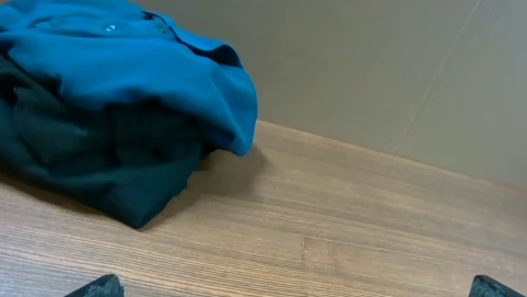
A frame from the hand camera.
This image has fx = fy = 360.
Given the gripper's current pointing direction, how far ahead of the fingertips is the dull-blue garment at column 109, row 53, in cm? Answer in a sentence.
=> The forward distance from the fingertips along the gripper's axis to the dull-blue garment at column 109, row 53 is 26.2 centimetres.
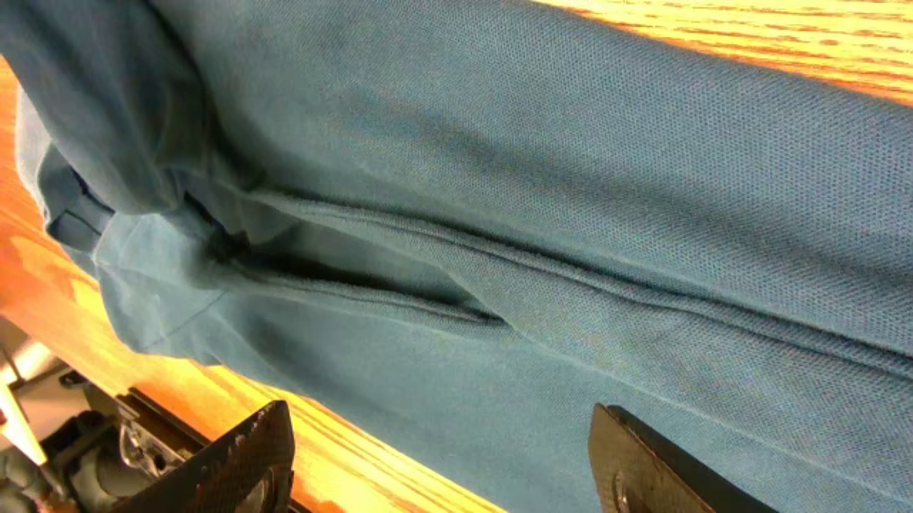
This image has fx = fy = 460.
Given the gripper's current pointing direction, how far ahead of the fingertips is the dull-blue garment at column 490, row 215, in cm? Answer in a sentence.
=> The forward distance from the fingertips along the gripper's axis to the dull-blue garment at column 490, row 215 is 8.9 centimetres.
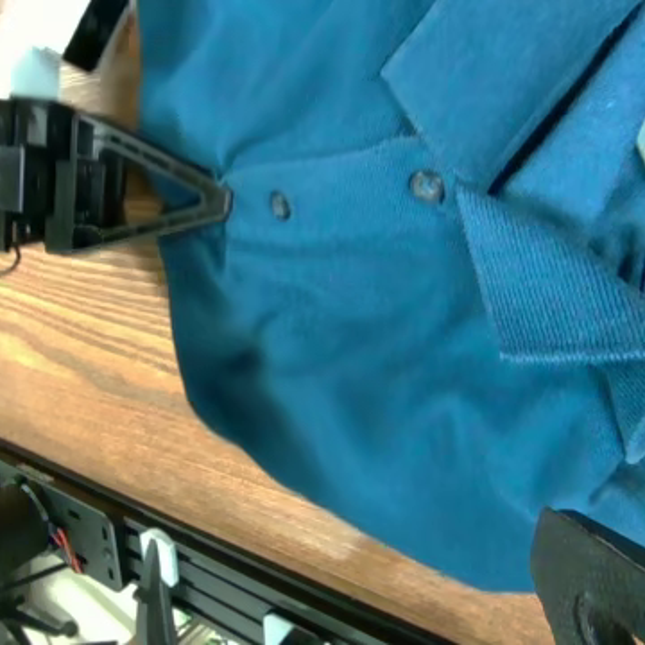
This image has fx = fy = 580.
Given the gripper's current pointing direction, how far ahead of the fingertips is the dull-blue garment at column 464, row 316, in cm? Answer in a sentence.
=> The forward distance from the fingertips along the gripper's axis to the dull-blue garment at column 464, row 316 is 14.1 centimetres.
